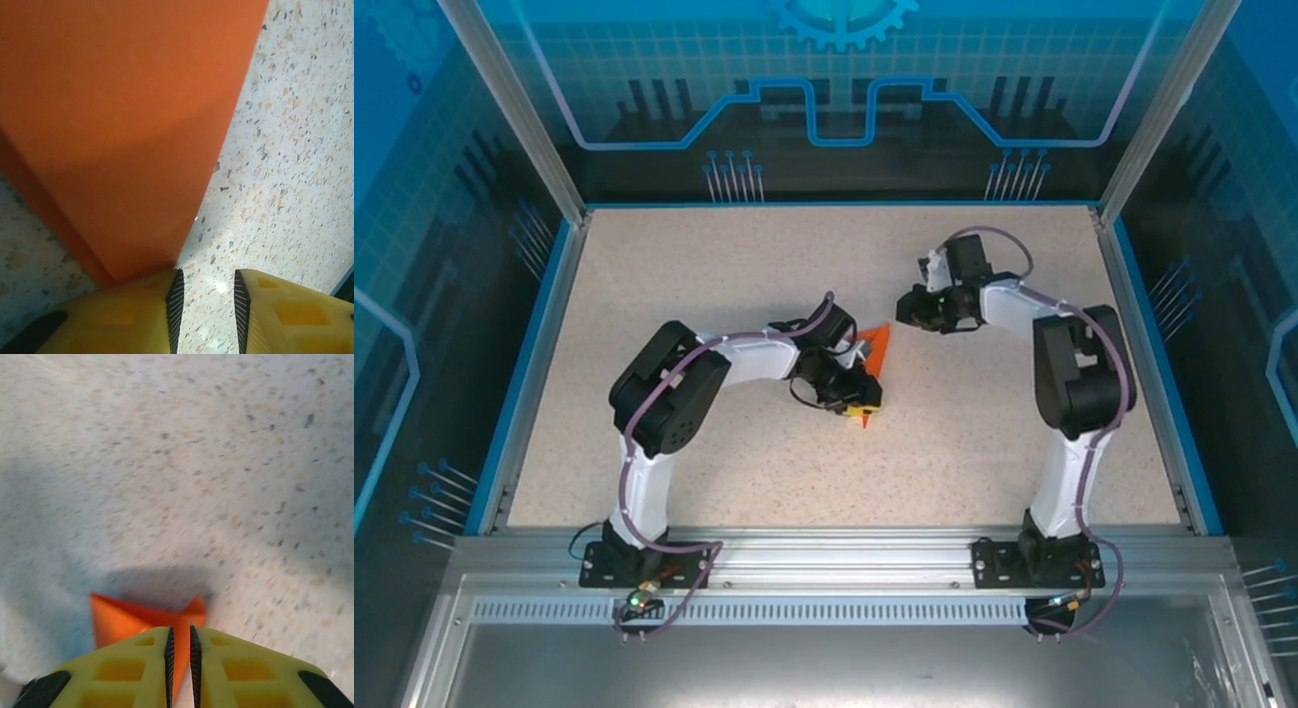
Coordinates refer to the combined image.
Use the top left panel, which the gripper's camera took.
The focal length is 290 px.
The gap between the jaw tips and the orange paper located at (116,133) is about 5.8 cm.
